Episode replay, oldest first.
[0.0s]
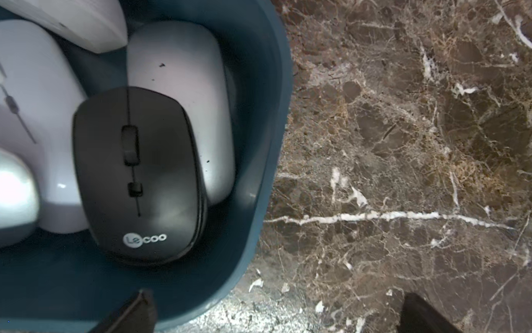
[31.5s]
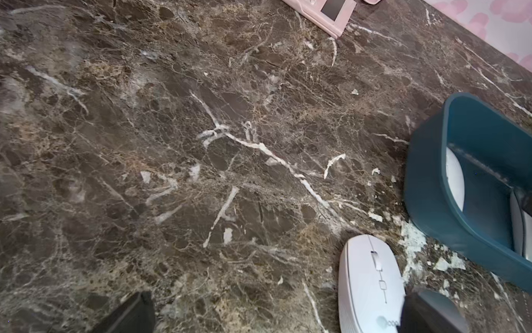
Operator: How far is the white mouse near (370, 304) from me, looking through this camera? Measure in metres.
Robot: The distance between the camera and the white mouse near (370, 304) comes out to 0.21 m.
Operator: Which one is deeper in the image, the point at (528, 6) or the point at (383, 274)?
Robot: Of the point at (383, 274) and the point at (528, 6), the more remote from the camera is the point at (528, 6).
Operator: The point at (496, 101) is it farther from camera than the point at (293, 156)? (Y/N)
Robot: Y
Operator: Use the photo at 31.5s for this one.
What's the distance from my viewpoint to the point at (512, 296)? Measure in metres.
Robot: The camera is separated from the point at (512, 296) by 0.29 m.
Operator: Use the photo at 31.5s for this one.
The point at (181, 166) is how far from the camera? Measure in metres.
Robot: The picture puts the point at (181, 166) at a depth of 0.23 m.
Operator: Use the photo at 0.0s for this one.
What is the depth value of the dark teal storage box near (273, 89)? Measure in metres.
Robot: The picture puts the dark teal storage box near (273, 89) at a depth of 0.14 m.
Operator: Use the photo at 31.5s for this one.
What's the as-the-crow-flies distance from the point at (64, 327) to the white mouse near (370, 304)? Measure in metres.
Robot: The segment joining the point at (64, 327) and the white mouse near (370, 304) has a length of 0.22 m.
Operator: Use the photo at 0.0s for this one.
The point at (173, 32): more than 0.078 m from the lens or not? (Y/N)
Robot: Y
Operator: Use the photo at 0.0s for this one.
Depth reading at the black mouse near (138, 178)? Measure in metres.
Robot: The depth of the black mouse near (138, 178) is 0.13 m.
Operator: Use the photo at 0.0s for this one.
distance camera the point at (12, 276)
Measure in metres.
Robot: The point at (12, 276) appears at a camera distance of 0.13 m.
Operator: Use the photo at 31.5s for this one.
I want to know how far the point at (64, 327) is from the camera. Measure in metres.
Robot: From where the picture was taken, the point at (64, 327) is about 0.17 m away.
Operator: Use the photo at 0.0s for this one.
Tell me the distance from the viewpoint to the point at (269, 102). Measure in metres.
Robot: The range from the camera to the point at (269, 102) is 0.15 m.
